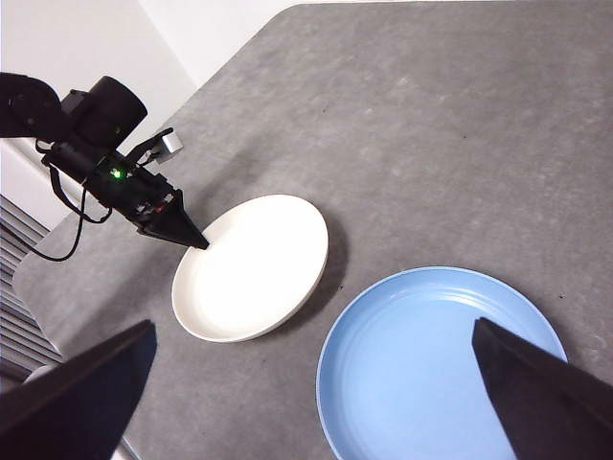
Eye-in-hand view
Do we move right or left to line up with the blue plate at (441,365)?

Right.

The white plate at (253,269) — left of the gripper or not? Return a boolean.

True

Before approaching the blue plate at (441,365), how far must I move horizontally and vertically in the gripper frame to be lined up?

10.7 cm right, 17.0 cm down.

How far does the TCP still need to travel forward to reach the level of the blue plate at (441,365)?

19.7 cm.

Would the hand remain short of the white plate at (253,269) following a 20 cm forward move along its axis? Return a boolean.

True

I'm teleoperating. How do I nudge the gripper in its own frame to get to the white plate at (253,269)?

7.2 cm left, 15.7 cm down, 35.1 cm forward.

